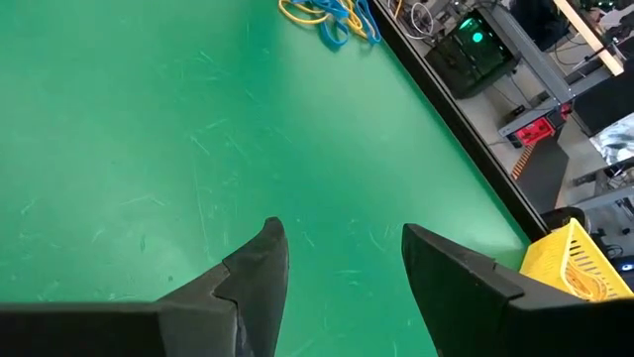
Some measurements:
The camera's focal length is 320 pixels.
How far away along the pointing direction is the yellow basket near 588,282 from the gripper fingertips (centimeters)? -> Around 19.2 cm forward.
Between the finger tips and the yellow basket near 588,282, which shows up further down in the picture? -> In the picture, the yellow basket near 588,282 appears further down.
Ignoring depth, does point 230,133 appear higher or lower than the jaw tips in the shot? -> Point 230,133 is higher in the shot.
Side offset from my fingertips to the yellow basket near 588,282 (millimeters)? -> Probably 281 mm to the right.
